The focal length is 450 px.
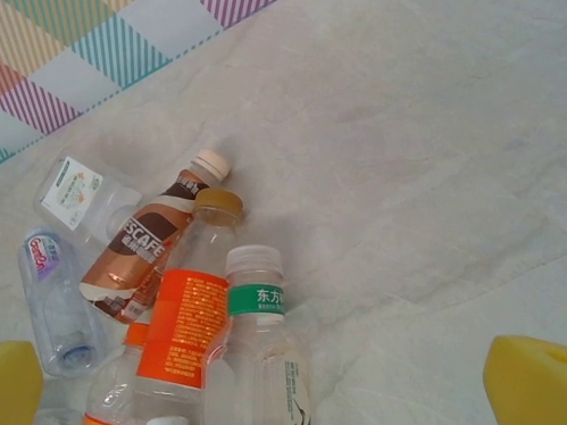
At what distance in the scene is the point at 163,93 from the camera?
517 mm

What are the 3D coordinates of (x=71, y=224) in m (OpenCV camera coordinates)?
(-0.208, 0.012, 0.424)

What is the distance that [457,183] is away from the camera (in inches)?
11.82

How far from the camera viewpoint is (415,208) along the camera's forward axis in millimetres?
309

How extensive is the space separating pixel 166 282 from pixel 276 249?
0.291 ft

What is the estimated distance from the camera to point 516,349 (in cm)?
8.7

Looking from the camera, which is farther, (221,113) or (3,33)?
(3,33)

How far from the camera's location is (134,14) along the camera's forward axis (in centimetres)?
48.9

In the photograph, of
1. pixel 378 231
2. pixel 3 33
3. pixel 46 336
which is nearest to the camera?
pixel 378 231

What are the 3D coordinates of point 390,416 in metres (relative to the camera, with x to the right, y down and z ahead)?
(0.063, 0.120, 0.272)

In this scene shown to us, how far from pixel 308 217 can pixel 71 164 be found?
0.911ft

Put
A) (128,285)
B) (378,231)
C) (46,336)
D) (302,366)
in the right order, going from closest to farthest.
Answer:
1. (302,366)
2. (378,231)
3. (128,285)
4. (46,336)

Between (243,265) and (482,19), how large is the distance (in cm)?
25.1

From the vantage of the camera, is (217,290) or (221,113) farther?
(221,113)

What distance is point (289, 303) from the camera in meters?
0.332

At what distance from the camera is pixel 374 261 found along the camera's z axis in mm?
310

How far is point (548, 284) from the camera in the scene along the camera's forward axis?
25.5 cm

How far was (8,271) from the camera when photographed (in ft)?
1.825

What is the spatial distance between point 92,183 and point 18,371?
37.7 centimetres

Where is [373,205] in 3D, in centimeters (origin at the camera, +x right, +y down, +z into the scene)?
(6.4, -0.6, 32.6)

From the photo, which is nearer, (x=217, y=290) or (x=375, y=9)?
(x=217, y=290)

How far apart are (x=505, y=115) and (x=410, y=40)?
10.5 centimetres

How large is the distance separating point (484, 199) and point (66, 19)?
1.563ft
